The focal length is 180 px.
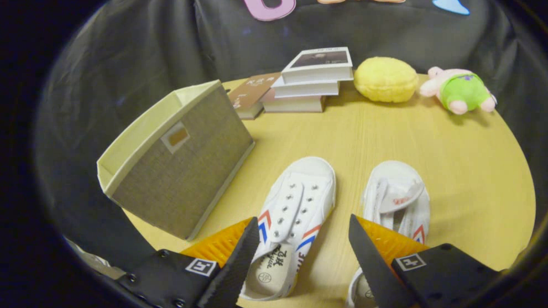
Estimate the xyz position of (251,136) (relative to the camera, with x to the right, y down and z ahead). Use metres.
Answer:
(-0.051, -0.045, 0.400)

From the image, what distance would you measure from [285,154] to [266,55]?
770 mm

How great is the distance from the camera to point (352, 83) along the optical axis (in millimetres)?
481

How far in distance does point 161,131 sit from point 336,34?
78.5 centimetres

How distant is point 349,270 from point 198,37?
1.28 meters

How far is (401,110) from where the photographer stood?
32.4 cm

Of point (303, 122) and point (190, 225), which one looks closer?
point (190, 225)

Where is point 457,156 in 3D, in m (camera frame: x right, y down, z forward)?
(0.309, 0.007, 0.191)

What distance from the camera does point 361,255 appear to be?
0.09 m

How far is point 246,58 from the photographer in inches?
34.98

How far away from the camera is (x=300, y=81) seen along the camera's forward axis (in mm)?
400

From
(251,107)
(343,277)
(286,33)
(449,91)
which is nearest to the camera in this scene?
(343,277)

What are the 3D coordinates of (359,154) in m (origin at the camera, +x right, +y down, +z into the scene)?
(0.145, 0.002, 0.285)

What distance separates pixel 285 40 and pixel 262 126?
0.62m

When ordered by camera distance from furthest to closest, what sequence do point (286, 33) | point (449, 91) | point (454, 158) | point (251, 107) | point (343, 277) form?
point (286, 33) > point (251, 107) > point (449, 91) > point (454, 158) > point (343, 277)

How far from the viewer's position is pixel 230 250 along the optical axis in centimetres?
9.4

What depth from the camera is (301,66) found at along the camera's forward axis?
0.40 meters

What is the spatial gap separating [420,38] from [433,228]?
0.76 m

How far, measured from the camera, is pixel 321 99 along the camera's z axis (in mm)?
406

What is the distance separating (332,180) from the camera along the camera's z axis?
8.49 inches

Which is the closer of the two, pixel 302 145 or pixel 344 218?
pixel 344 218

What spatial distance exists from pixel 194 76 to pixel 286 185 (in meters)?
1.02
